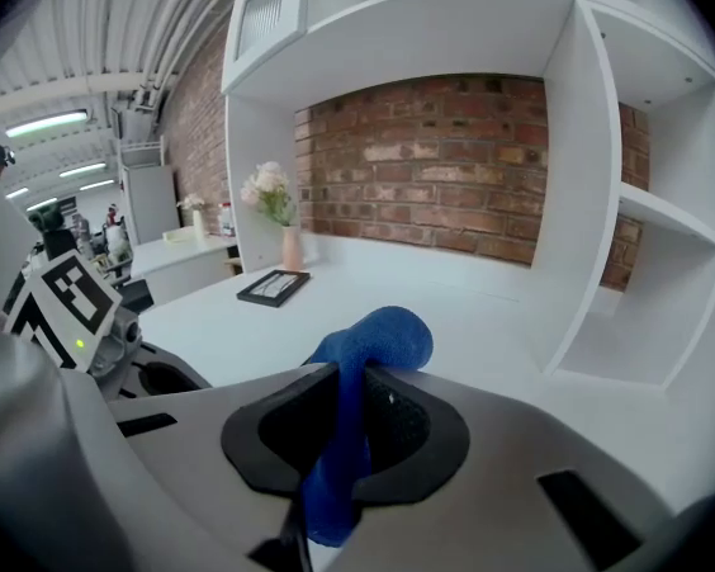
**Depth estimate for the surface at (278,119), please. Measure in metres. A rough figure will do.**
0.43 metres

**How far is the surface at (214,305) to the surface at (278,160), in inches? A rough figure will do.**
17 inches

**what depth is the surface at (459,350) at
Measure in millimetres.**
260 millimetres

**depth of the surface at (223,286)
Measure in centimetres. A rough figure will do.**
44 centimetres

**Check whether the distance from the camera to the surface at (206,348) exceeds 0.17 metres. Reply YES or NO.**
YES

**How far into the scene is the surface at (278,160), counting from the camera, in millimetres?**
478 millimetres

